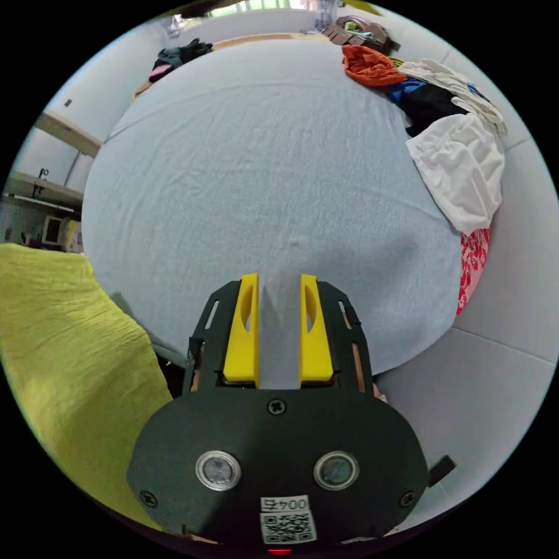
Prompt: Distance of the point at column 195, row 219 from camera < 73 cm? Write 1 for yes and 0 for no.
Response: 1

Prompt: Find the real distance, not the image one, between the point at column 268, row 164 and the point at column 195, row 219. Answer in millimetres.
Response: 207 mm

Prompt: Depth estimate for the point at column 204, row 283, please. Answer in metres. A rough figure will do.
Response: 0.33 m

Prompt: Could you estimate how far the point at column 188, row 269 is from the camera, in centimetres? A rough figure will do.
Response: 33 cm

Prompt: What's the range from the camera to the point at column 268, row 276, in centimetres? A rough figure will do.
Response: 32 cm

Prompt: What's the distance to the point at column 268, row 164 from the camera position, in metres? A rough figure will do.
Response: 0.31 m

